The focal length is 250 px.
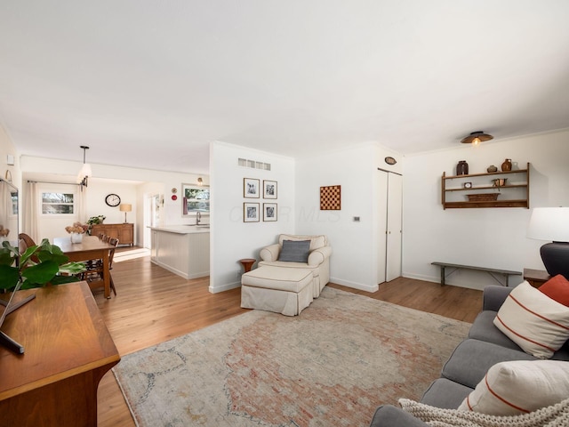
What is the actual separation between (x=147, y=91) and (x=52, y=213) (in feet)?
26.3

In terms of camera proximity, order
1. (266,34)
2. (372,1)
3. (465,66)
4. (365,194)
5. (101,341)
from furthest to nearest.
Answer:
1. (365,194)
2. (465,66)
3. (266,34)
4. (372,1)
5. (101,341)

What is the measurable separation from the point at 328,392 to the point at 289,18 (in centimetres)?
246

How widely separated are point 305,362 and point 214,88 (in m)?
2.53

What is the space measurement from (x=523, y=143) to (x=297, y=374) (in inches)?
175

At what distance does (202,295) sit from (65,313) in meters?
2.74

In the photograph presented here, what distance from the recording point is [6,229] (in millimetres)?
1306

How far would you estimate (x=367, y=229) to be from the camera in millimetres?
4164

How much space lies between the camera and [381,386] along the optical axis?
1903mm

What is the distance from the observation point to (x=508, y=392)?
76 cm

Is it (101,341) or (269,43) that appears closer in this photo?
(101,341)

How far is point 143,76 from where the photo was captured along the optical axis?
2.07 m

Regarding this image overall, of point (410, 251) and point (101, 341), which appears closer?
point (101, 341)

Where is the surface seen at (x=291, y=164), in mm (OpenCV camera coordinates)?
(137, -1014, 5238)

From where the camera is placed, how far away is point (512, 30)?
5.13ft

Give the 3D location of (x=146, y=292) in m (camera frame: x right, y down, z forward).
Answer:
(-2.20, 1.25, 4.06)

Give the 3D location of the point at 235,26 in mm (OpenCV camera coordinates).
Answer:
(-294, -1114, 1518)

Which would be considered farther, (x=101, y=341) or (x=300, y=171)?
(x=300, y=171)

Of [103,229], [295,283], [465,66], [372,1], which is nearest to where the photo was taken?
[372,1]

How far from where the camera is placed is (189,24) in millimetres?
1501

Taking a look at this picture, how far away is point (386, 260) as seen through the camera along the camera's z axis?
14.8ft

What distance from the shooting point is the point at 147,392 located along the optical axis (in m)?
1.83

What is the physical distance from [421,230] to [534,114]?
7.78ft
